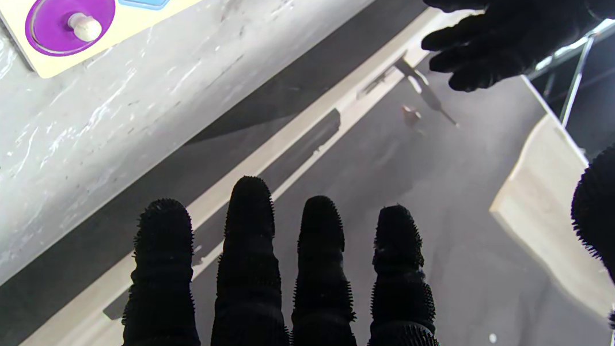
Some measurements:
[request] I'd like the distance from the camera to the purple circle near [70, 17]. Answer in mm.
[reply] Roughly 171 millimeters.
[request] Compute the depth of the point at [79, 295] in camera coordinates. Answer in mm.
[reply] Roughly 412 millimeters from the viewpoint.
[request] Give the 3D distance separating the point at [266, 67] and the purple circle near [70, 17]. Answer in mm.
[reply] My estimate is 391 millimeters.
[request] Measure how far the point at [161, 299] and the point at [40, 155] are from each other. Answer in mm.
[reply] Just about 243 millimeters.
